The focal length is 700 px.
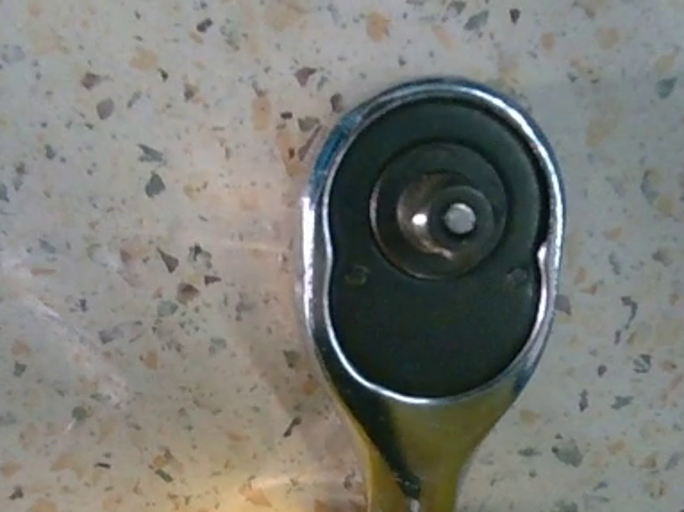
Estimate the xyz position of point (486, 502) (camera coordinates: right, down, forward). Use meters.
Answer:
(0.019, 0.033, 0.091)

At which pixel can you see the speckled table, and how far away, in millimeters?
[29, 225], 83 millimeters

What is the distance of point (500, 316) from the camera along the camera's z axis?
0.073m

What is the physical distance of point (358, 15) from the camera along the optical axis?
0.080m

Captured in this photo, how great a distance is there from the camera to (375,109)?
71 mm

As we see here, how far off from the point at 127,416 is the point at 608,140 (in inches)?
2.66

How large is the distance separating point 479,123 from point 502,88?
0.013 metres

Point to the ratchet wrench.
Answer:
(429, 252)

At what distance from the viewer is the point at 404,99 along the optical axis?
2.77 inches

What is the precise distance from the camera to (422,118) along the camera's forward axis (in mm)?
70

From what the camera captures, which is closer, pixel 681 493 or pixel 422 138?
pixel 422 138

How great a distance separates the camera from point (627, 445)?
90 millimetres

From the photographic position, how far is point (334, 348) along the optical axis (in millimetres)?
74

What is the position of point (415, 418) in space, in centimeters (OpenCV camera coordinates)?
(0.8, 1.8, 7.5)

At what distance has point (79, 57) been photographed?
80 mm

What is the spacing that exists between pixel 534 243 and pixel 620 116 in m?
0.023

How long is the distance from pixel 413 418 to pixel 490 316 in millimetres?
14
